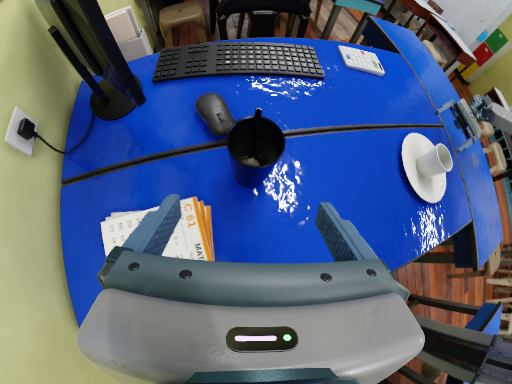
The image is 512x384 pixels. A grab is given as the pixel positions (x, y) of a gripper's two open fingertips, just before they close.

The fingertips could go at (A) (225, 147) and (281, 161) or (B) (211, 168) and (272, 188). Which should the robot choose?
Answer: A

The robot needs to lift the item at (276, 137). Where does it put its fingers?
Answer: [[224, 148], [282, 159]]

